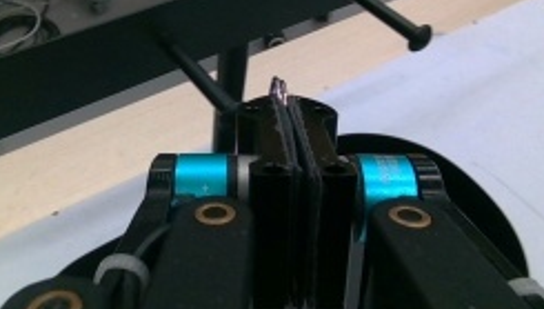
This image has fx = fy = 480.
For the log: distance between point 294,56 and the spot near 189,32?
Best guess: 30.6 cm.
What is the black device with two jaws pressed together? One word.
Gripper
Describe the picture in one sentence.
A black robotic gripper with blue cylindrical parts has its jaws together, with a small shiny thing at their tip, above a pale surface with black bars nearby.
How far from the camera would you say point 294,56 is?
I'd estimate 44.0 cm.
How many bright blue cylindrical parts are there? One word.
Two
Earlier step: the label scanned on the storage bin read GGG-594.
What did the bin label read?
GGG-594
